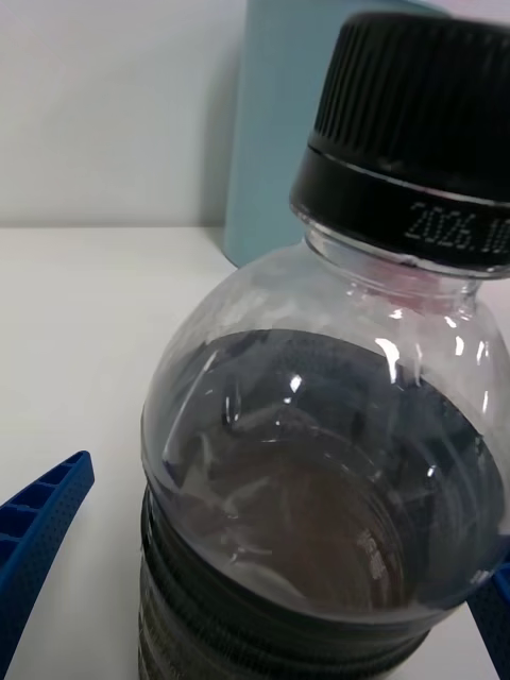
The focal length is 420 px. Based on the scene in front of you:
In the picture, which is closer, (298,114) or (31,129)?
(298,114)

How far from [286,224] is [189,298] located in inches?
4.20

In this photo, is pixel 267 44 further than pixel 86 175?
No

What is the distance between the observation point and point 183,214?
475 mm

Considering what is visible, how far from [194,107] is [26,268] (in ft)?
0.741

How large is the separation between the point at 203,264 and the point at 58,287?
0.136 m

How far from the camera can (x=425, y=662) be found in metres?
0.151

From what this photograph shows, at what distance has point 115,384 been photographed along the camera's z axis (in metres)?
0.252

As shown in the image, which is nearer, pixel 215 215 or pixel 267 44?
pixel 267 44

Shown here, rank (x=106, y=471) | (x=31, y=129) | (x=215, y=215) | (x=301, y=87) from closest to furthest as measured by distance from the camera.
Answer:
1. (x=106, y=471)
2. (x=301, y=87)
3. (x=31, y=129)
4. (x=215, y=215)

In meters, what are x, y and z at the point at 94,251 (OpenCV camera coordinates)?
(-0.152, -0.087, 0.398)

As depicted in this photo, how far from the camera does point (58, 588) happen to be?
6.07 inches

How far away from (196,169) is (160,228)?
0.075 metres

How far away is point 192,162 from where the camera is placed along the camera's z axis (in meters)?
0.444

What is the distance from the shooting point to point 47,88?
1.188 ft

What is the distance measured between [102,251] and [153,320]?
5.13 inches

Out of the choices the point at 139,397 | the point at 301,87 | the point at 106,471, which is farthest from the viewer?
the point at 301,87

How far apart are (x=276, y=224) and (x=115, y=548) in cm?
28.6

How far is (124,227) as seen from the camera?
1.507 ft

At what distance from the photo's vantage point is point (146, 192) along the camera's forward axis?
0.446 m

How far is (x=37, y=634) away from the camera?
142mm

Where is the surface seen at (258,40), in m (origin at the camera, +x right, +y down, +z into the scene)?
(0.004, -0.230, 0.316)

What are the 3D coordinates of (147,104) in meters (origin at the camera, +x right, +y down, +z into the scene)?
(-0.102, -0.227, 0.396)
